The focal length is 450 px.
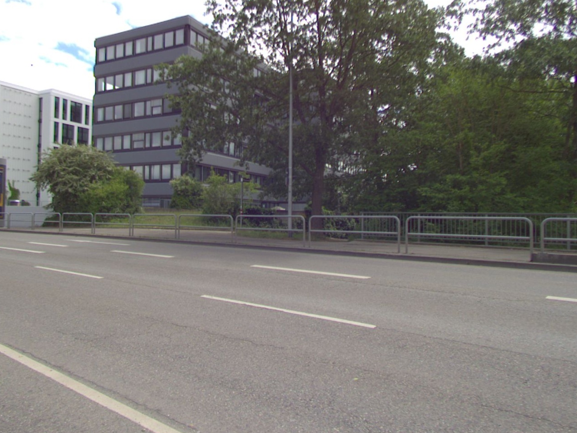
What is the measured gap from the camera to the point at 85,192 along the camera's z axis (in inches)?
1101

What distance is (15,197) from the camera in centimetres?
5888

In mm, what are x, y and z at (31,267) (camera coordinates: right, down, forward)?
(-6364, 1236, 10692)

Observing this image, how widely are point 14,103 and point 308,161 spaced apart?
52.9 meters

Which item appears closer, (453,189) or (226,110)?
(453,189)

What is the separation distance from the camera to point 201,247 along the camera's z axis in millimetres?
16230

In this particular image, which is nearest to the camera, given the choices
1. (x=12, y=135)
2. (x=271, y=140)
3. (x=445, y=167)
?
(x=445, y=167)

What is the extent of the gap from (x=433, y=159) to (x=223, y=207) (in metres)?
15.2

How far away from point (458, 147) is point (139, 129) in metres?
36.4

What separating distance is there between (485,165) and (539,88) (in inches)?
193

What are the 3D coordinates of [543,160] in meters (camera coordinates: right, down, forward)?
(9.94, -2.16, 18.87)

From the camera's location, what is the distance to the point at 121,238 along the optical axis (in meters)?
19.6

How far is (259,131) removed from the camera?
20.4 meters

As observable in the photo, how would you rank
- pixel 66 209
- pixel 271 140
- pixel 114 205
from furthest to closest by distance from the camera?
pixel 66 209 → pixel 114 205 → pixel 271 140

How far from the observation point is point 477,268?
423 inches

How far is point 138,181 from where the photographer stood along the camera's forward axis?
29.7 meters

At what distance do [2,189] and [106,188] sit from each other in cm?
905

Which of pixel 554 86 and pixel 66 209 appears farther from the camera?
pixel 66 209

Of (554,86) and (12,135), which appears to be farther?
(12,135)

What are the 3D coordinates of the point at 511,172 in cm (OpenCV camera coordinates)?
(972, -191, 2092)

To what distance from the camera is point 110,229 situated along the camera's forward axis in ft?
84.8

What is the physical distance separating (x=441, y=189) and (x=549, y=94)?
7.29 m

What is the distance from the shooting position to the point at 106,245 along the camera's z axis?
16.8 meters
